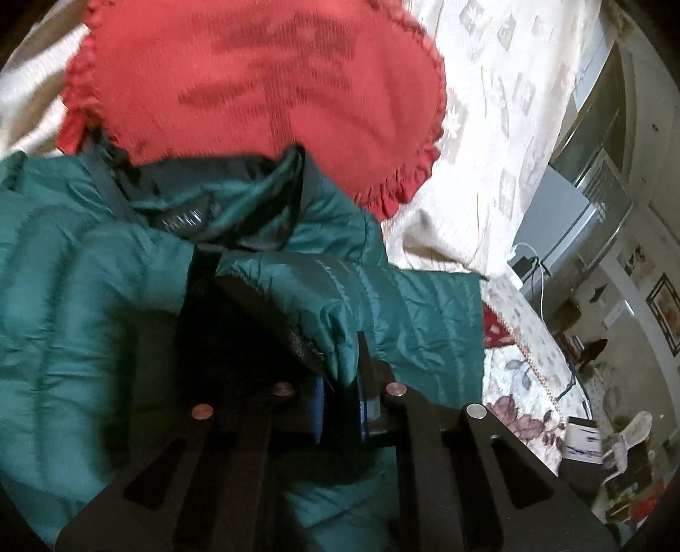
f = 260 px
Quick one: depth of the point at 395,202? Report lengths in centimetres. 34.5 centimetres
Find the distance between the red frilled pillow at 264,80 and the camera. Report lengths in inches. 5.5 inches
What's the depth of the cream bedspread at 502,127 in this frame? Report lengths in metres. 0.471 metres
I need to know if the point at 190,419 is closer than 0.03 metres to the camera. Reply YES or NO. NO
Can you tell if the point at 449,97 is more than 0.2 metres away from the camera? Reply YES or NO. YES
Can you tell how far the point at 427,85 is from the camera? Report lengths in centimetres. 20.8 centimetres
